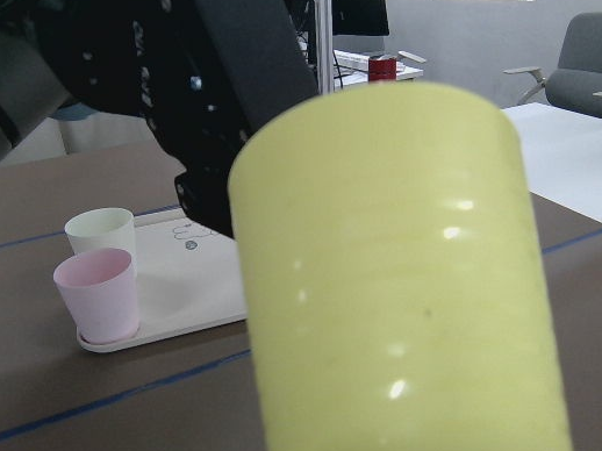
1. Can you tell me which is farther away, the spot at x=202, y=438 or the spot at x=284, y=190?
spot at x=202, y=438
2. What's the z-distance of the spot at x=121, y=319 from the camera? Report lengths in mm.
544
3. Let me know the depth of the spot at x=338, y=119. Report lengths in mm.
133
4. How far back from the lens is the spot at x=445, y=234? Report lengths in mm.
128
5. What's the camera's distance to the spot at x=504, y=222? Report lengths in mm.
139
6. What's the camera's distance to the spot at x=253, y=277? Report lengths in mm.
142
